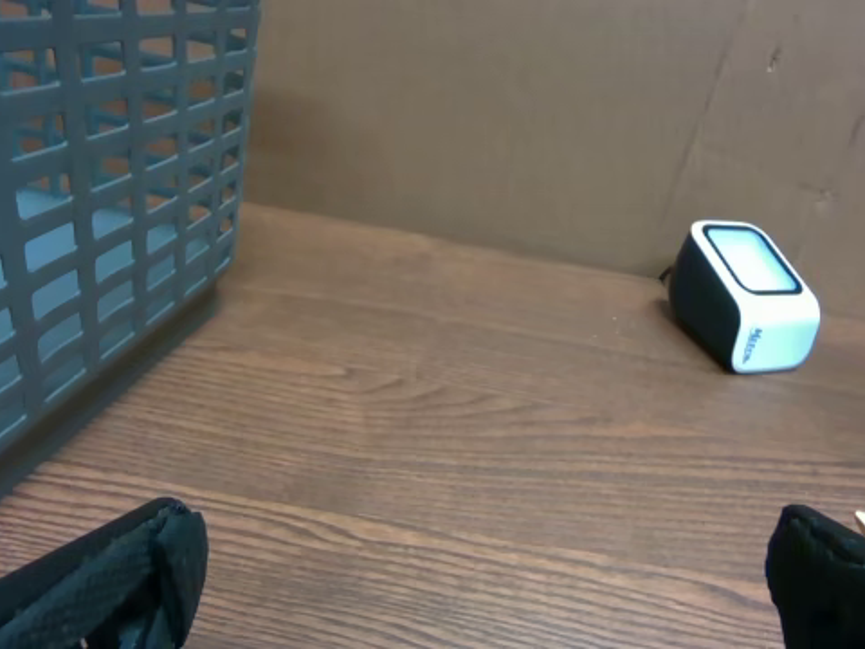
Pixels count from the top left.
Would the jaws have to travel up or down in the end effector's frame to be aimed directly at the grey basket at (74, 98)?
up

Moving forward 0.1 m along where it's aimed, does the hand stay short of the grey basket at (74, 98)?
yes

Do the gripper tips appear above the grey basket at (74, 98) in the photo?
no

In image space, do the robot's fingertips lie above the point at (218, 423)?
no

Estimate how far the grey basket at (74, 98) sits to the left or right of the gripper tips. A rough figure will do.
left 15 cm

